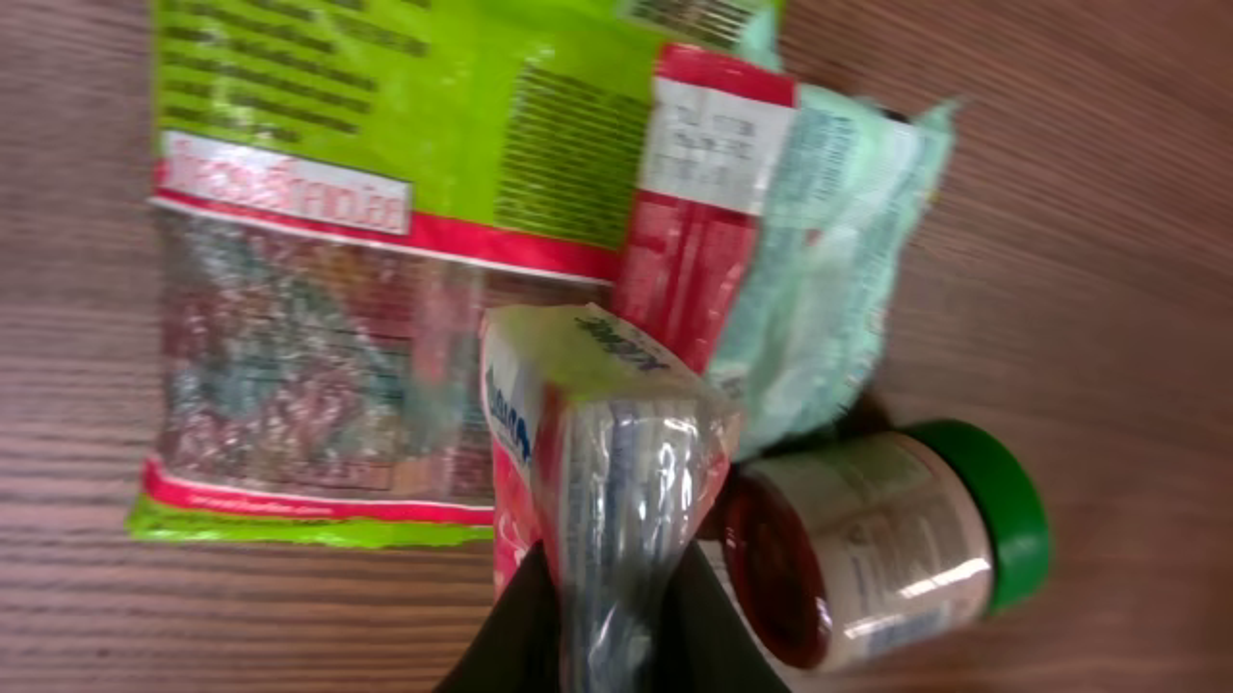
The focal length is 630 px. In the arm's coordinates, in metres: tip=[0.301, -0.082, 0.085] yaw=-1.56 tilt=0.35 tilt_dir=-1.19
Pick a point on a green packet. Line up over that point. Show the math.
Green packet: pixel (399, 135)
Going straight down, the gripper lands at: (611, 568)
Gap right in the image: about -0.024 m
Gap up in the image: about 0.062 m
Image right, in the arm's axes = (cos(yaw), sin(yaw)) = (cos(-1.56), sin(-1.56)) = (0.011, -1.000)
Image up, in the arm's axes = (-sin(yaw), cos(yaw)) = (1.000, 0.011)
Move = gap right * image right + gap up * image up = -0.024 * (0.011, -1.000) + 0.062 * (1.000, 0.011) = (0.062, 0.025) m
New position = tip + move = (0.301, -0.082) + (0.062, 0.025) = (0.363, -0.057) m
Distance to move = sqrt(0.062^2 + 0.025^2) = 0.067 m
Already lined up (within 0.02 m)? 0.067 >= 0.02, so no
